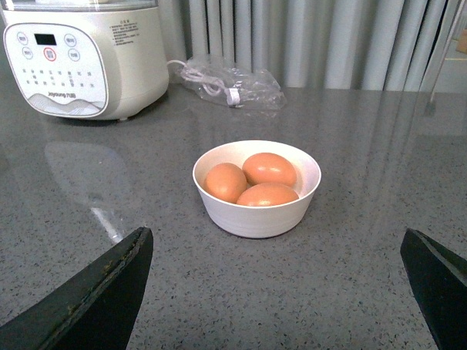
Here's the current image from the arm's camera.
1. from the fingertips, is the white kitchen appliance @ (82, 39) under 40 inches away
Yes
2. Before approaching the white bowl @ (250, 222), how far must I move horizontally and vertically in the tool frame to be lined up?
0.2 inches to the left; 3.7 inches down
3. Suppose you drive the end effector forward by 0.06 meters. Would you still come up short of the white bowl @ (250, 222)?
Yes
